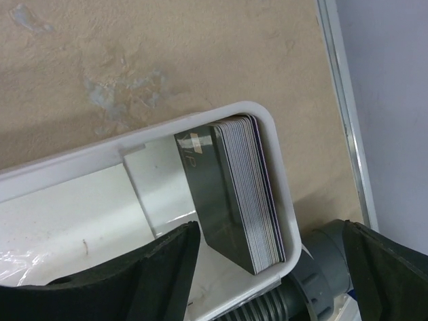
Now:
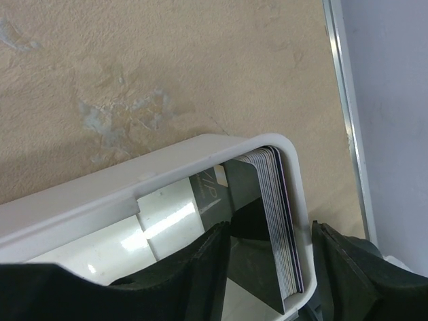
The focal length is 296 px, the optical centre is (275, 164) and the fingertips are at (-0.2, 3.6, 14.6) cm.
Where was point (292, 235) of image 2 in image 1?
[273, 210]
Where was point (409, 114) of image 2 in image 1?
[405, 102]
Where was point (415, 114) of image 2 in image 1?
[410, 102]
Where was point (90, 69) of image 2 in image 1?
[95, 50]
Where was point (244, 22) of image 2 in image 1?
[236, 11]
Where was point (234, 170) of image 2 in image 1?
[219, 137]
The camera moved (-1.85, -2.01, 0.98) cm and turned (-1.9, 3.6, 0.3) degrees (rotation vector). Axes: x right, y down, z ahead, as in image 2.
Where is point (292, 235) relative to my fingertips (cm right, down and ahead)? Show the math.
Match in image 1: (273, 210)
Lens distortion: small
Without the rotation = (273, 210) rotated by (1.9, -3.6, -0.3) degrees = (255, 200)
Disparity in x = 255 - 292 = -37 px
Pixels from centre = 255 - 275 = -20 px
Depth = (focal length · move right - pixels from centre · move ahead) / disparity = (296 · (-1.85) - (-20) · 0.98) / (-37) = (-547.6 - (-19.6)) / (-37) = -528 / (-37) = 14.3 cm
Right of the camera = (x - centre x) · depth / focal length = (292 - 275) · 14.3 / 296 = 0.8 cm
Down from the camera = (y - centre y) · depth / focal length = (235 - 164) · 14.3 / 296 = 3.4 cm
Offset = (right, down, depth) - fingertips = (0.8, 3.4, 14.3) - (-0.2, 3.6, 14.6) = (1.0, -0.2, -0.3) cm
Between the fingers? yes
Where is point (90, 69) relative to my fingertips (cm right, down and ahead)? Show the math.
Match in image 1: (95, 50)
Lens distortion: small
Without the rotation = (95, 50) rotated by (1.9, -3.6, -0.3) degrees = (65, 35)
Disparity in y = 35 - 69 = -34 px
Pixels from centre = 35 - 164 = -129 px
Depth = (focal length · move down - pixels from centre · move ahead) / disparity = (296 · (-2.01) - (-129) · 0.98) / (-34) = (-594.96 - (-126.42)) / (-34) = -468.54 / (-34) = 13.8 cm
Right of the camera = (x - centre x) · depth / focal length = (90 - 275) · 13.8 / 296 = -8.6 cm
Down from the camera = (y - centre y) · depth / focal length = (69 - 164) · 13.8 / 296 = -4.4 cm
Offset = (right, down, depth) - fingertips = (-8.6, -4.4, 13.8) - (-0.2, 3.6, 14.6) = (-8.4, -8.0, -0.8) cm
Between the fingers? no
